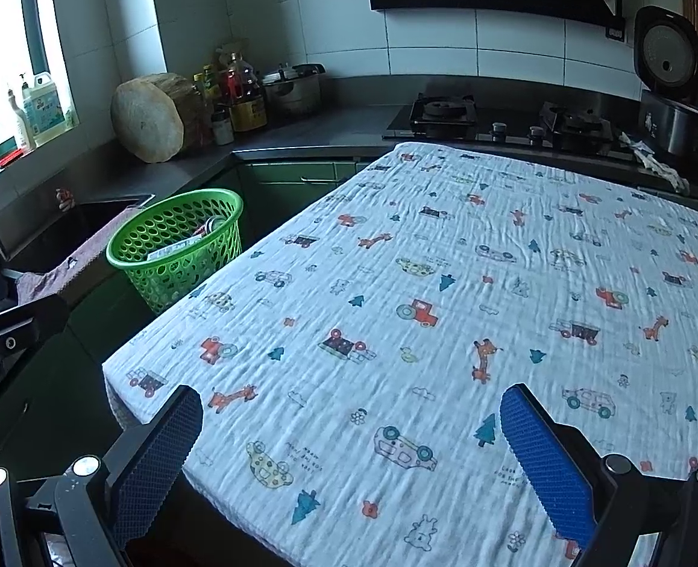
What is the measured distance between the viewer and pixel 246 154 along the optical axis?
1.016 metres

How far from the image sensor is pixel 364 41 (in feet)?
3.828

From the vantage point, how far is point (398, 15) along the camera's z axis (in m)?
1.068

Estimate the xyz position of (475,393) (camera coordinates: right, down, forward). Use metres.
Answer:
(0.109, 0.095, 0.297)

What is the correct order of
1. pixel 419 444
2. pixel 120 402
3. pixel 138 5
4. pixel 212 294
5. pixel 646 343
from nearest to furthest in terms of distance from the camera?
pixel 419 444
pixel 646 343
pixel 120 402
pixel 212 294
pixel 138 5

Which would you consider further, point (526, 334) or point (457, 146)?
point (457, 146)

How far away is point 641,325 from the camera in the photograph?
0.317 metres

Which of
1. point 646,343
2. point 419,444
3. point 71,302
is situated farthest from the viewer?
point 71,302

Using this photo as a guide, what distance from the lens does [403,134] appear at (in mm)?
944

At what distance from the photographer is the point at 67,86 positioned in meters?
0.839

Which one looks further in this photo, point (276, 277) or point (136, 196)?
point (136, 196)

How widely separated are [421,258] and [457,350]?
155 mm

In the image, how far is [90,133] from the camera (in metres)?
0.980

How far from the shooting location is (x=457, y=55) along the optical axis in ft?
3.634

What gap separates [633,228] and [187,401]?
63.8 centimetres

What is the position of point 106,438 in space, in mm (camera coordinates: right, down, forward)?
(-537, 344, 640)

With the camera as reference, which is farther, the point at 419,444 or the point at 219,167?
the point at 219,167

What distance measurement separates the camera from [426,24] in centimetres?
106.2

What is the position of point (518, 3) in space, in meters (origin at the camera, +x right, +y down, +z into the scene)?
(0.561, -0.927, 0.870)

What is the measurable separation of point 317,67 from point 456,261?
0.947m

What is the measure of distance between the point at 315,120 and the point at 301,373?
1062 millimetres

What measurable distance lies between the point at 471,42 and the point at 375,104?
0.443 m

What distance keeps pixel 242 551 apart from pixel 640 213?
122.8cm
